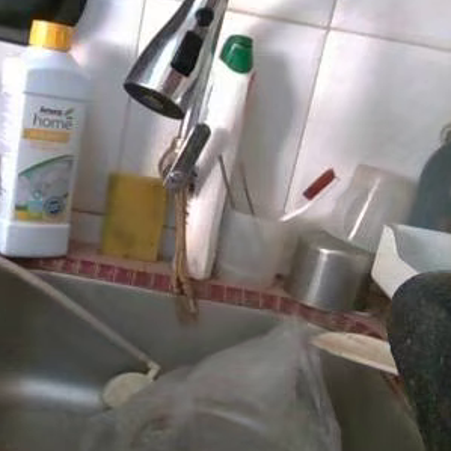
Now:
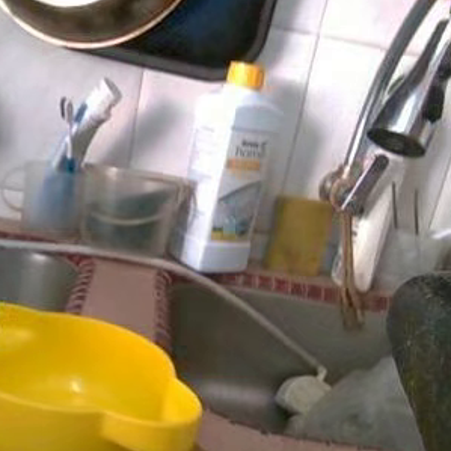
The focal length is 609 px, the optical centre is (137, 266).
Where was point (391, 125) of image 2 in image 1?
[143, 80]
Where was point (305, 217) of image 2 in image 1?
[138, 197]
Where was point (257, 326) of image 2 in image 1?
[76, 316]
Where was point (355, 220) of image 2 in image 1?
[188, 200]
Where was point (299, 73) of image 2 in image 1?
[128, 36]
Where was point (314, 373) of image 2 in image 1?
[144, 369]
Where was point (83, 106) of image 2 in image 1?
out of view
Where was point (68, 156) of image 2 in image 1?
out of view
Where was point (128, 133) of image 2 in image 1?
out of view
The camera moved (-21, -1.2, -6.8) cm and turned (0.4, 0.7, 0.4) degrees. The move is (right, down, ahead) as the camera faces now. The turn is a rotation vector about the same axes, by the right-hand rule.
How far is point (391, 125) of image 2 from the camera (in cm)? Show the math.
Match in image 1: (143, 80)
Lens distortion: small
Corrected for the turn = (143, 80) rotated by (-0.4, -0.7, -0.4) degrees = (134, 85)
Disparity in x = 134 - 391 = -257 px
Pixels from centre = 134 - 137 = -3 px
Depth = (focal length * move right - pixels from centre * move ahead) / disparity = (609 * (-21) - (-3) * (-6.8)) / (-257) = (-12789 - 20.4) / (-257) = -12809.4 / (-257) = 49.8 cm
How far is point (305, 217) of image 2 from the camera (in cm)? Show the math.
Match in image 1: (138, 197)
Lens distortion: small
Corrected for the turn = (138, 197) rotated by (-0.4, -0.7, -0.4) degrees = (130, 201)
Disparity in x = 130 - 305 = -175 px
Pixels from centre = 130 - 137 = -7 px
Depth = (focal length * move right - pixels from centre * move ahead) / disparity = (609 * (-21) - (-7) * (-6.8)) / (-175) = (-12789 - 47.6) / (-175) = -12836.6 / (-175) = 73.4 cm
